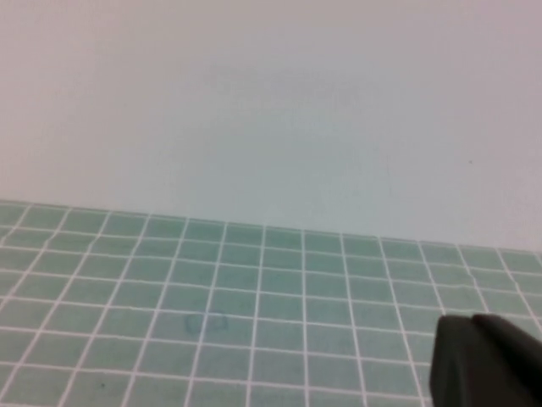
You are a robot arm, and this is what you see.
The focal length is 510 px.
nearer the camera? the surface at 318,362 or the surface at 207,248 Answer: The surface at 318,362
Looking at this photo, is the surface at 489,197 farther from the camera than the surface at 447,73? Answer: Yes
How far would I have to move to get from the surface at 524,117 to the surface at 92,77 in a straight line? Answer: 18.1 inches
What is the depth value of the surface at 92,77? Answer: 21.6 inches
